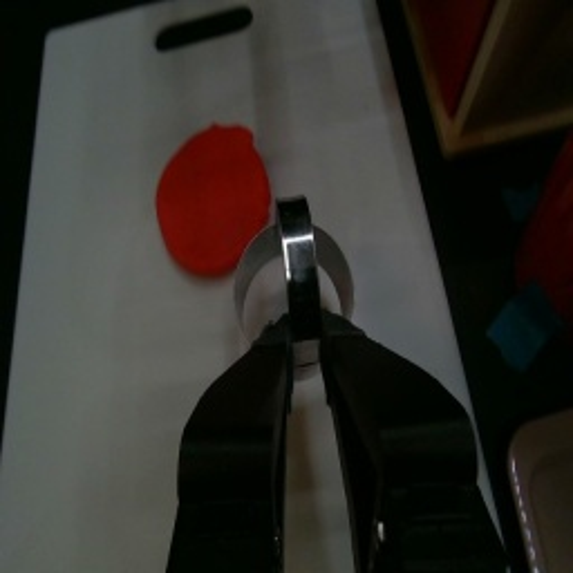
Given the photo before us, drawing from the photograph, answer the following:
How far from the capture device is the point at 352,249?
223 mm

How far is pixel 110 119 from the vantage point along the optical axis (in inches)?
11.00

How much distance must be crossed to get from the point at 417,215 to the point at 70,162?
0.855ft

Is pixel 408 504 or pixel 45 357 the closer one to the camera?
pixel 408 504

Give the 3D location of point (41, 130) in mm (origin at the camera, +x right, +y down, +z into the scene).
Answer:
(-201, -96, 284)

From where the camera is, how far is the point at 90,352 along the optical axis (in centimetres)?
22.5

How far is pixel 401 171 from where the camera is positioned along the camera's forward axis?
23.6 centimetres

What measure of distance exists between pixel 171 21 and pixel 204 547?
32.6 centimetres

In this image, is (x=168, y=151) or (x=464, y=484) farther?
(x=168, y=151)

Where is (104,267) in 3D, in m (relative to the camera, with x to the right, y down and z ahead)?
(-0.126, -0.010, 0.242)

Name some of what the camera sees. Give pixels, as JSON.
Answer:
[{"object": "dough", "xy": [220, 198]}, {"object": "cutter", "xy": [292, 251]}]

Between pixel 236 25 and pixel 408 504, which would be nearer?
pixel 408 504

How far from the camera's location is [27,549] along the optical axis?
0.643 ft

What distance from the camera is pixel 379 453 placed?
0.073 meters

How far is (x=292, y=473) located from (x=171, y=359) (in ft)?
0.295

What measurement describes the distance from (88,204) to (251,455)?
24.5 cm

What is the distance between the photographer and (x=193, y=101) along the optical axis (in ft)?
0.897

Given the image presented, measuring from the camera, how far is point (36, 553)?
0.195 metres
